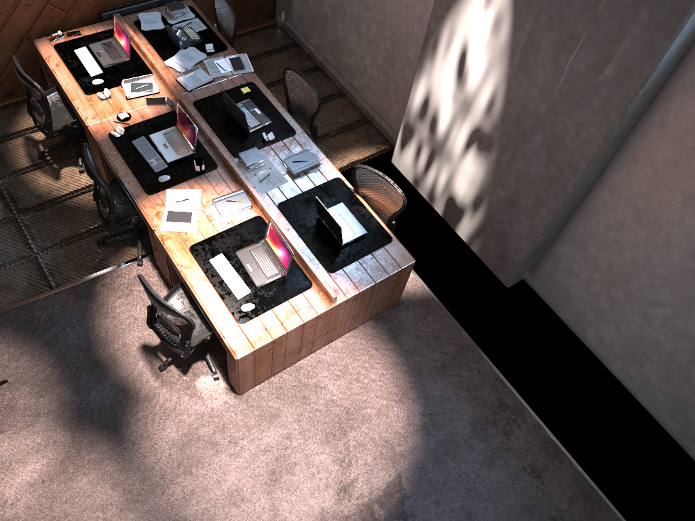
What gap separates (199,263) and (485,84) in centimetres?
275

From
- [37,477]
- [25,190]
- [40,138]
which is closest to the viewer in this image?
[37,477]

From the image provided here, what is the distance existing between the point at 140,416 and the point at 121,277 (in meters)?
1.36

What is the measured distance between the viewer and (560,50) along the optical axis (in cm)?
422

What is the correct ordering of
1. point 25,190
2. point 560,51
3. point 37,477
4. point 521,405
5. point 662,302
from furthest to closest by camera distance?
point 25,190
point 521,405
point 662,302
point 37,477
point 560,51

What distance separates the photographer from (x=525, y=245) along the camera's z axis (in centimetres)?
538

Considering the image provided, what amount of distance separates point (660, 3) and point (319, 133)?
4004 millimetres

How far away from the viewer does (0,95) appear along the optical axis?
21.0 feet

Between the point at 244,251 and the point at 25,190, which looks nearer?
the point at 244,251

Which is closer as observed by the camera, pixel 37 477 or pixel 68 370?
pixel 37 477

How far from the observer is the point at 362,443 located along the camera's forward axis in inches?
195

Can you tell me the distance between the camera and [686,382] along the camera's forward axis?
4.97 m

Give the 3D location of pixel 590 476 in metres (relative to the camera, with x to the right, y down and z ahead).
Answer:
(2.04, 1.82, 5.07)

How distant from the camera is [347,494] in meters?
4.72

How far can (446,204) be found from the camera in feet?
20.0

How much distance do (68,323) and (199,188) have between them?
162 cm

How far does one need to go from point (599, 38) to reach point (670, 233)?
62.0 inches

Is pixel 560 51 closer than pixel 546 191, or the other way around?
pixel 560 51

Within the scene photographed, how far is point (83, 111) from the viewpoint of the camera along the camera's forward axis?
5616 millimetres

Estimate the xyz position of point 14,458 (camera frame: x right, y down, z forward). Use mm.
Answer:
(-2516, 1500, 4548)

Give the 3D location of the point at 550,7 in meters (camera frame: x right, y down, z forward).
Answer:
(1.39, -1.74, 4.13)

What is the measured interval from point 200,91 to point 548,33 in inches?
132

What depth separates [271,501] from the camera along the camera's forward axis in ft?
15.2
